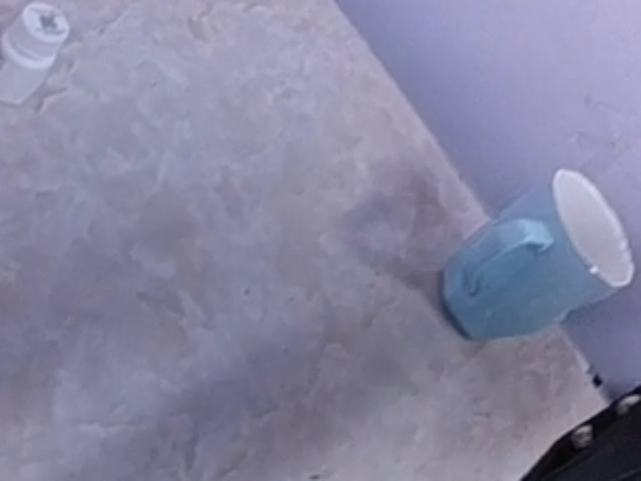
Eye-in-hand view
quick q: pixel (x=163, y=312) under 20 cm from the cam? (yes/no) no
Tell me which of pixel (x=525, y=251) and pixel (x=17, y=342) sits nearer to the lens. pixel (x=17, y=342)
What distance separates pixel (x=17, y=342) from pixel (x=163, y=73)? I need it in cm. 20.4 cm
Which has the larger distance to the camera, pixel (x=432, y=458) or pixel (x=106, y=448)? pixel (x=432, y=458)
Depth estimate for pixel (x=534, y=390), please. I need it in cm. 52.0 cm
